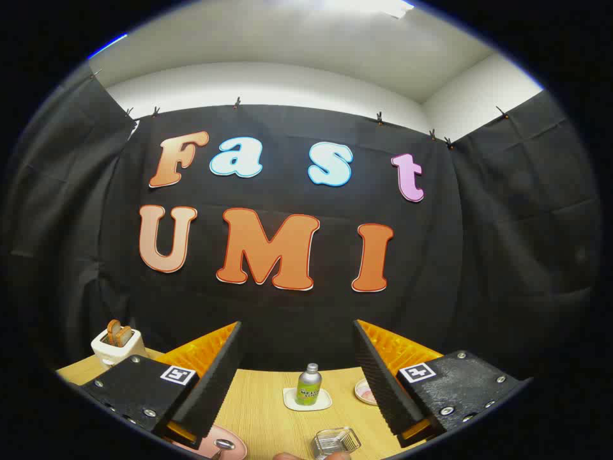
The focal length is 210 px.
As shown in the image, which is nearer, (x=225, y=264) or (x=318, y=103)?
(x=225, y=264)

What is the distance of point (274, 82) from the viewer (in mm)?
1144

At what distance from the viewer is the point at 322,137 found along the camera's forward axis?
0.887 m

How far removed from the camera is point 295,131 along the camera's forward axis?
2.873 feet

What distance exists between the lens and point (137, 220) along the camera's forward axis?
704 mm

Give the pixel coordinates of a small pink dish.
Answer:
[364,391]

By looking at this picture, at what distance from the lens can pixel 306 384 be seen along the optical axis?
0.375m

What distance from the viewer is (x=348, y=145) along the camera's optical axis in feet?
2.936

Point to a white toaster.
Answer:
(118,345)

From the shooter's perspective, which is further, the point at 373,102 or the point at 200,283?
the point at 373,102

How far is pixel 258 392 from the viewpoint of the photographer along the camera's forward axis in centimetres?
44.6

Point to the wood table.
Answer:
(261, 409)

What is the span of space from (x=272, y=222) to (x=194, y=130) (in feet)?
2.254

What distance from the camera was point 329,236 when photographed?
0.798 meters

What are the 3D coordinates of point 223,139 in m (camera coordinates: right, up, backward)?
(-0.373, 0.480, -0.824)

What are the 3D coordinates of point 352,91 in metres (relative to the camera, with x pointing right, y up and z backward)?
(0.367, 1.228, -1.245)

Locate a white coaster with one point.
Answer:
(321, 401)

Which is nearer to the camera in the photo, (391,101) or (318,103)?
(318,103)

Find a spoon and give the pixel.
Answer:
[223, 445]

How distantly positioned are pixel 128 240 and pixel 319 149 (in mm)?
981

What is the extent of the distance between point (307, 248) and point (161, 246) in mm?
599

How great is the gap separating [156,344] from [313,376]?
30.47 inches
